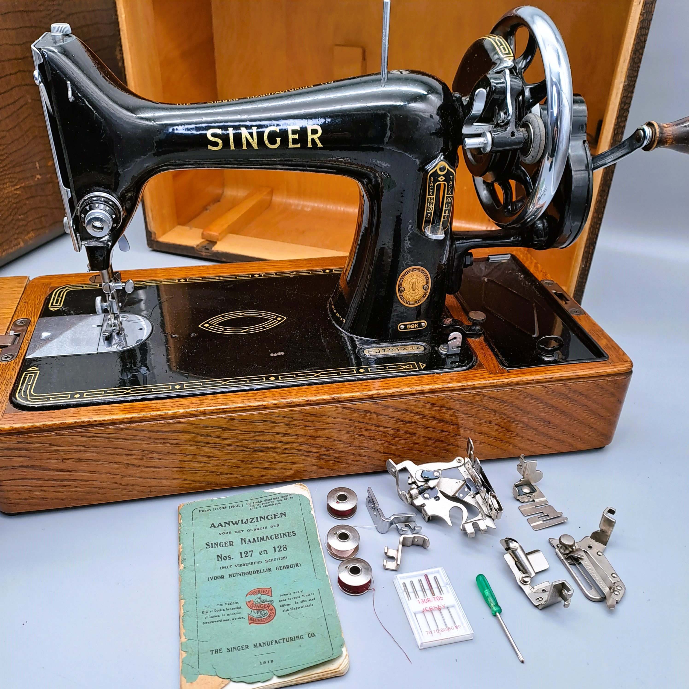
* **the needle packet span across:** 0.032 m
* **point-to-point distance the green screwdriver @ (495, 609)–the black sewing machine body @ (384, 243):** 0.247 m
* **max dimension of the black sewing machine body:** 0.367 m
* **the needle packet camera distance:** 0.634 m
